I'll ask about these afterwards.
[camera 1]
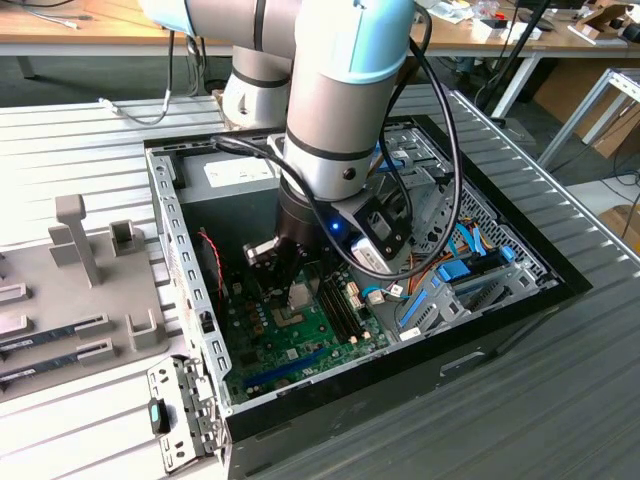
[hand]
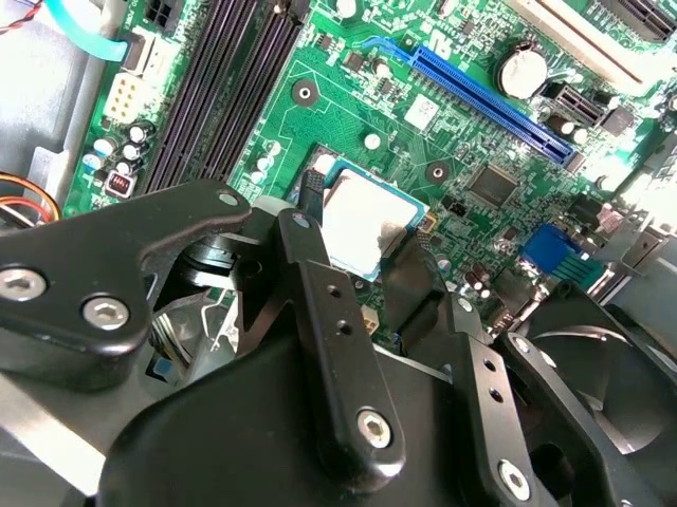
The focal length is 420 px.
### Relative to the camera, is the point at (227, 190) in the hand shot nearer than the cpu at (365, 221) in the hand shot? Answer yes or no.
yes

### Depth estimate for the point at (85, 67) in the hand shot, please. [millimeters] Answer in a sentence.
From where the picture was taken, the point at (85, 67) in the hand shot is about 192 mm away.

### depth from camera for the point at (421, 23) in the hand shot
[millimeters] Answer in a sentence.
The scene depth at the point at (421, 23) in the hand shot is 177 mm.

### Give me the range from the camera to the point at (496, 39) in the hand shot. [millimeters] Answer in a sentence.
The point at (496, 39) in the hand shot lies at roughly 181 mm from the camera.

